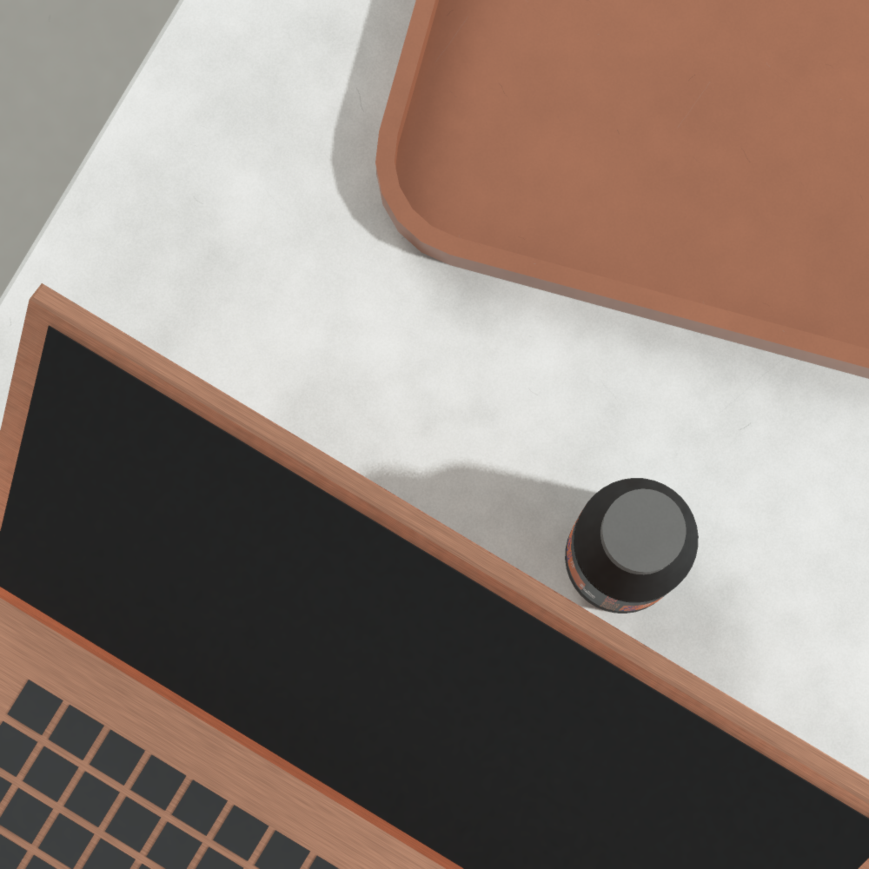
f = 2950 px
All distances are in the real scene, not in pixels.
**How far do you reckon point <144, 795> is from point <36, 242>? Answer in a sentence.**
From point <144, 795> to point <36, 242> it is 228 mm.

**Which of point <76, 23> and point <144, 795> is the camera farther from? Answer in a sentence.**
In terms of distance to the camera, between point <76, 23> and point <144, 795> the larger belongs to point <76, 23>.

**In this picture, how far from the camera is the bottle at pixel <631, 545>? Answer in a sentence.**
The distance from the camera to the bottle at pixel <631, 545> is 1060 mm.

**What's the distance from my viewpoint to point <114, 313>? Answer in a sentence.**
Measured from the camera, point <114, 313> is 1194 mm away.

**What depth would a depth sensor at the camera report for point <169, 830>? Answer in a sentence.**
In camera coordinates, point <169, 830> has a depth of 1157 mm.

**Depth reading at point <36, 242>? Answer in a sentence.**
Point <36, 242> lies at roughly 1198 mm from the camera.

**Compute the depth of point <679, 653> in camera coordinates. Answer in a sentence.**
The distance from the camera to point <679, 653> is 1178 mm.

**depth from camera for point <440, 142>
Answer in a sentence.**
Relative to the camera, point <440, 142> sits at a depth of 1199 mm.

